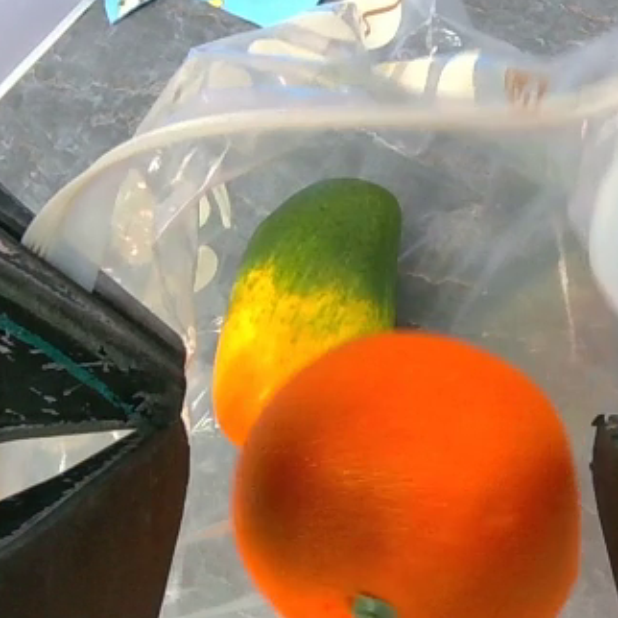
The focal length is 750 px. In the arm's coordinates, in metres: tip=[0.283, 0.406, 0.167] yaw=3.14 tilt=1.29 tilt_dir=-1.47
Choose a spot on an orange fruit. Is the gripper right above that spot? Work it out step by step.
Orange fruit: at (407, 509)
Spot straight below the gripper: (387, 424)
Gap right in the picture ~ 0.007 m
Gap up in the picture ~ -0.019 m
Picture right, in the arm's axes = (cos(yaw), sin(yaw)) = (cos(3.14), sin(3.14)) = (-1.000, 0.002)
Picture up, in the arm's axes = (-sin(yaw), cos(yaw)) = (-0.002, -1.000)
Move = gap right * picture right + gap up * picture up = 0.007 * (-1.000, 0.002) + (-0.019) * (-0.002, -1.000) = (-0.007, 0.019) m
Goal = tip + move = (0.283, 0.406) + (-0.007, 0.019) = (0.276, 0.425) m
Length of the move = sqrt((-0.007)**2 + 0.019**2) = 0.02025 m
Lined up (within 0.02 m)? 0.02025 >= 0.02, so no
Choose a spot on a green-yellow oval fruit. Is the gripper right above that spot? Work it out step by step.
Green-yellow oval fruit: at (313, 288)
Spot straight below the gripper: (387, 424)
Gap right in the picture ~ -0.052 m
Gap up in the picture ~ 0.069 m
Picture right, in the arm's axes = (cos(yaw), sin(yaw)) = (cos(3.14), sin(3.14)) = (-1.000, 0.002)
Picture up, in the arm's axes = (-sin(yaw), cos(yaw)) = (-0.002, -1.000)
Move = gap right * picture right + gap up * picture up = -0.052 * (-1.000, 0.002) + 0.069 * (-0.002, -1.000) = (0.052, -0.069) m
Goal = tip + move = (0.283, 0.406) + (0.052, -0.069) = (0.335, 0.337) m
Length of the move = sqrt(0.052**2 + (-0.069)**2) = 0.086 m
Lined up (within 0.02 m)? 0.086 >= 0.02, so no
